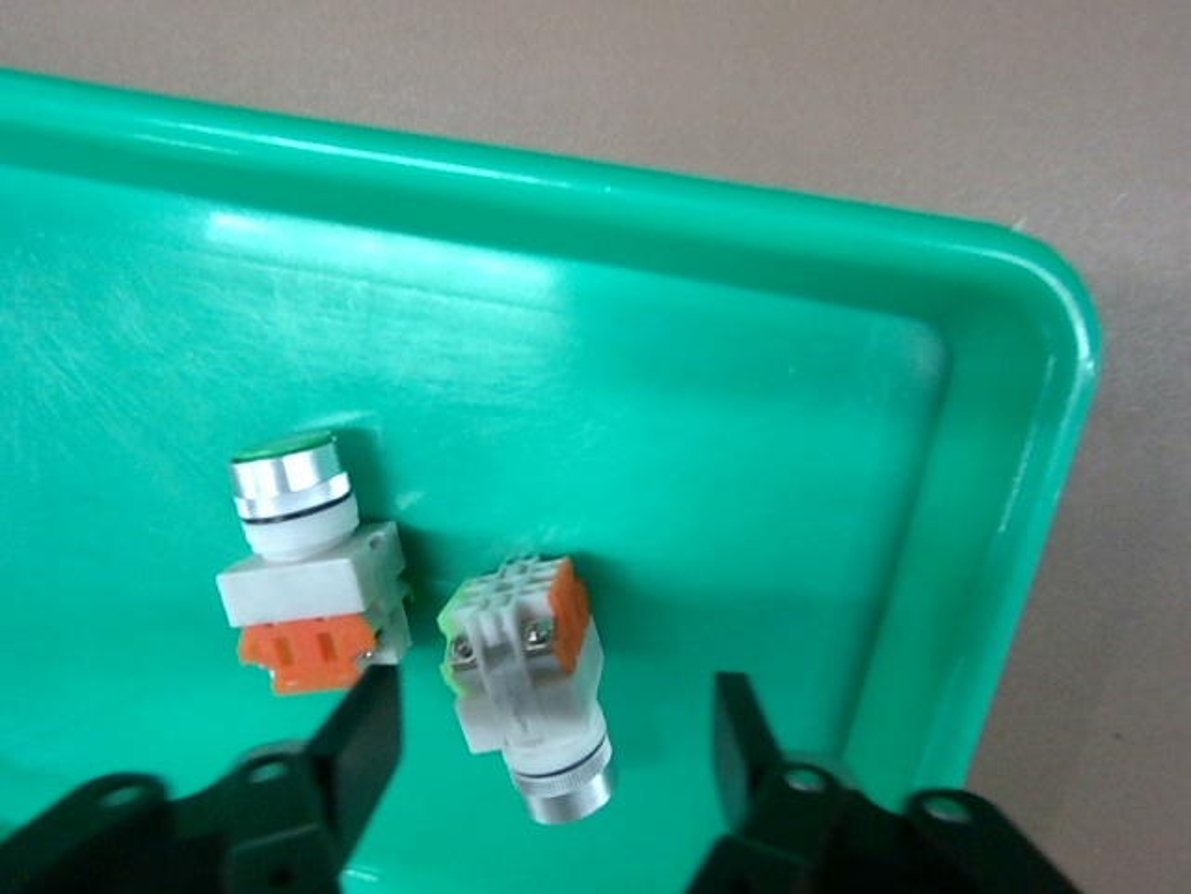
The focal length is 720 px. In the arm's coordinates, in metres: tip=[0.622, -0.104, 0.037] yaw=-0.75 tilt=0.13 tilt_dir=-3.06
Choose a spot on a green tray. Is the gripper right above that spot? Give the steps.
Green tray: at (968, 559)
Going straight down, the gripper lands at: (560, 711)
Gap right in the image ≈ 0.097 m
Gap up in the image ≈ 0.033 m
Image right, in the arm's axes = (cos(yaw), sin(yaw)) = (cos(-0.75), sin(-0.75)) = (0.732, -0.682)
Image up, in the arm's axes = (-sin(yaw), cos(yaw)) = (0.682, 0.732)
Move = gap right × image right + gap up × image up = 0.097 × (0.732, -0.682) + 0.033 × (0.682, 0.732) = (0.094, -0.042) m
Goal = tip + move = (0.622, -0.104) + (0.094, -0.042) = (0.716, -0.146) m
Length of the move = √(0.094² + (-0.042)²) = 0.103 m
Lined up (within 0.02 m)? 0.103 ≥ 0.02, so no
